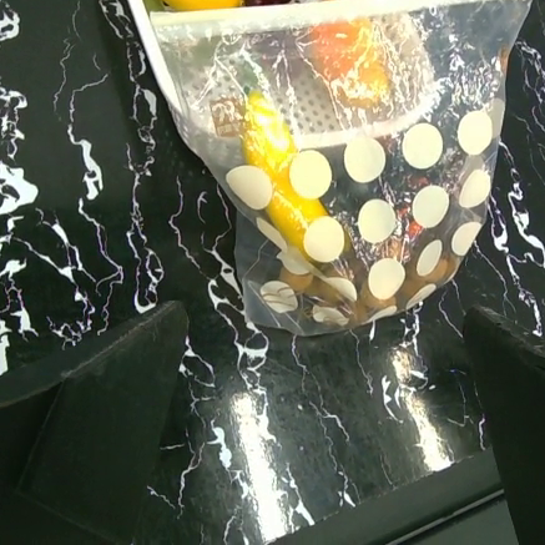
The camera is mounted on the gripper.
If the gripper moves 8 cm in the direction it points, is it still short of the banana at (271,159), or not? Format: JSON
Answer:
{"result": true}
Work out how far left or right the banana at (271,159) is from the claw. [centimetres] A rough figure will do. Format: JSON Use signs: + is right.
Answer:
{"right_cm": -3}
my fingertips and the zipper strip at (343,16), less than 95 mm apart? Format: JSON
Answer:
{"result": false}
